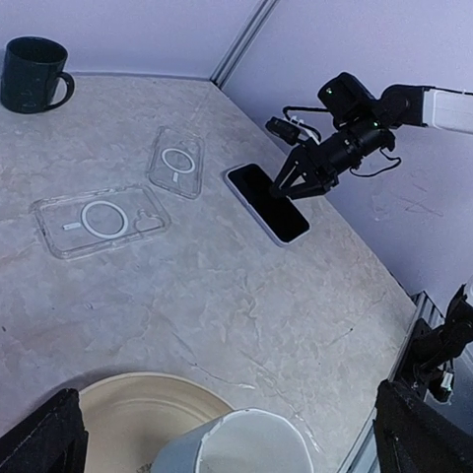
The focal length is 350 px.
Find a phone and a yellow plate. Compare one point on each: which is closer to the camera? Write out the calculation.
Phone: at (279, 217), depth ≈ 55.0 cm
Yellow plate: at (135, 411), depth ≈ 25.6 cm
Compare the depths: 25.6 < 55.0
Answer: yellow plate
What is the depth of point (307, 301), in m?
0.469
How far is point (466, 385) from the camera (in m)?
0.552
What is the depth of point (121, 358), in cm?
29.0
